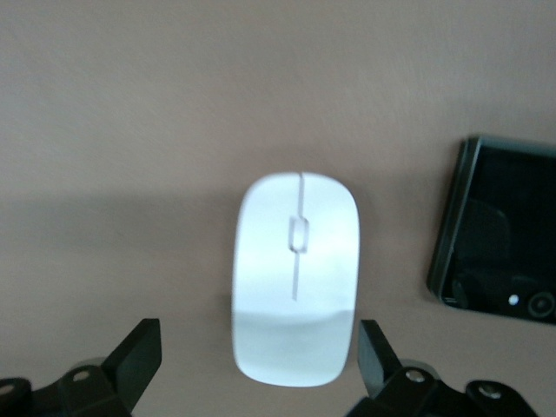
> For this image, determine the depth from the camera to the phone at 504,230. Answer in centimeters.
15.8
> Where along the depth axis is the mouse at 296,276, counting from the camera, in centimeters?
15.4
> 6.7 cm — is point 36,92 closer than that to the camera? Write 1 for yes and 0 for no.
0
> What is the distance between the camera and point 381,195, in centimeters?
16.8
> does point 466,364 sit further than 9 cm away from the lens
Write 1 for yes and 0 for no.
1
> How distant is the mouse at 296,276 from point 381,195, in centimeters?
5.9
